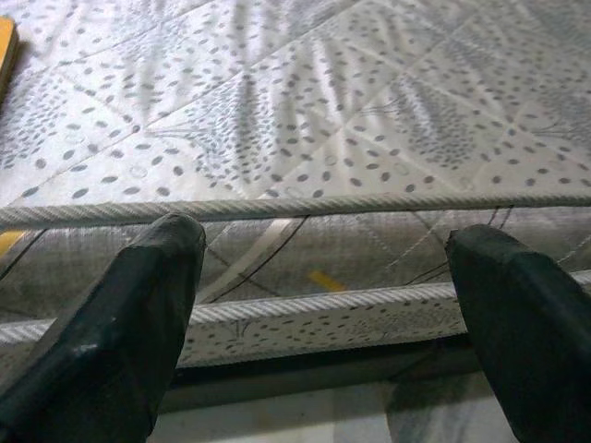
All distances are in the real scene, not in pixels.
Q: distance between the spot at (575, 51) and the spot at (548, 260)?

about 18.1 in

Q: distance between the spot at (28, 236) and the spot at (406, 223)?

about 8.6 in

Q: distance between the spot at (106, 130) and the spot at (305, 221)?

about 5.7 in

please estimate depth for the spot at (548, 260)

about 2.8 in

